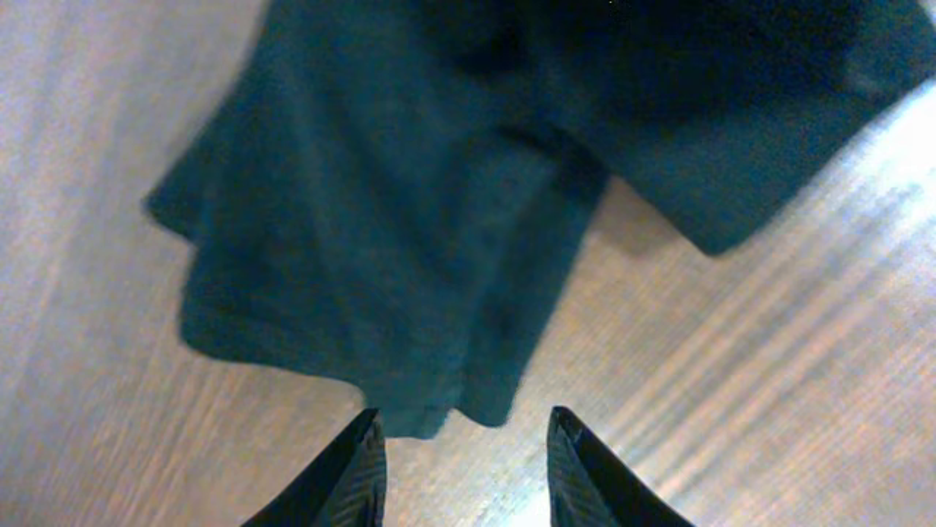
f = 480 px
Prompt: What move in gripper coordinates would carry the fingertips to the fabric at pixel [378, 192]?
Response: 3.0 centimetres to the left, 2.3 centimetres up and 8.4 centimetres forward

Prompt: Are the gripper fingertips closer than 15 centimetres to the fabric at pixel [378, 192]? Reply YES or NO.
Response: YES

